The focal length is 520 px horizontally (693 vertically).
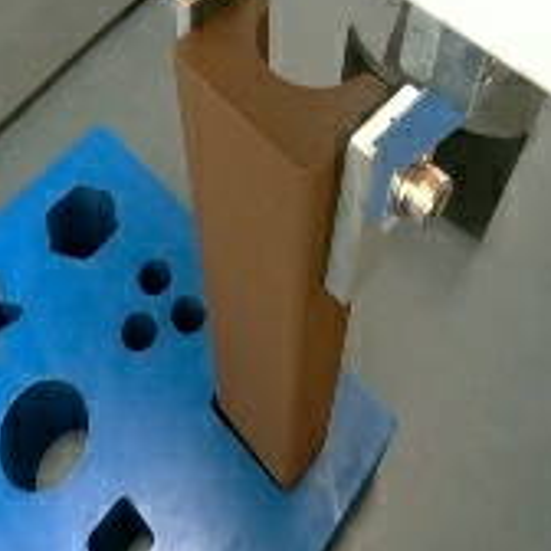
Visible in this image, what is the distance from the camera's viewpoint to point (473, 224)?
1.170ft

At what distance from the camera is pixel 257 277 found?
0.148 m

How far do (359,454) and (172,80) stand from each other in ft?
0.935

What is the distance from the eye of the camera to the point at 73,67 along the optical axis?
42.4 cm

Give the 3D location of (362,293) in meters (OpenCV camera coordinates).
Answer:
(0.056, 0.009, 0.338)

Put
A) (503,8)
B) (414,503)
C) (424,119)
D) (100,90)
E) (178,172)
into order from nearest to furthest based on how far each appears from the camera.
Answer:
(503,8), (424,119), (414,503), (178,172), (100,90)

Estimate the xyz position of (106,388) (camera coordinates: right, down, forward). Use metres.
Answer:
(-0.083, 0.042, 0.248)

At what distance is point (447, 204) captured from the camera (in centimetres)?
36.1

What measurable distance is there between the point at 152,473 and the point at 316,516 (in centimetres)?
7.6

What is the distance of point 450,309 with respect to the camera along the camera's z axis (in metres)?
0.335

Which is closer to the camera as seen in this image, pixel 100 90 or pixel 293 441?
pixel 293 441

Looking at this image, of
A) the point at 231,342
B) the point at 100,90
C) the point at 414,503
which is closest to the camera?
the point at 231,342

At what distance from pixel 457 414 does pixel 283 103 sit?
0.231 meters

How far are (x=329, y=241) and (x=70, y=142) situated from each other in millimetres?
318

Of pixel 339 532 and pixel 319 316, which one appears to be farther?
pixel 339 532

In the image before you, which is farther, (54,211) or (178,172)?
(178,172)

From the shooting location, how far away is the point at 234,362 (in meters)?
0.197

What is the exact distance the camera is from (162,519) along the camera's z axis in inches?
8.75

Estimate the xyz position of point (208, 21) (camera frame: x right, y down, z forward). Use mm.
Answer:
(-18, -50, 137)

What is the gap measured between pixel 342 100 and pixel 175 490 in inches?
6.35

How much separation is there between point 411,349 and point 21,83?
32.8cm

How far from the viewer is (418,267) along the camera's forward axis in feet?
1.146

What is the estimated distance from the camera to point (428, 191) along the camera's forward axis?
0.110 metres
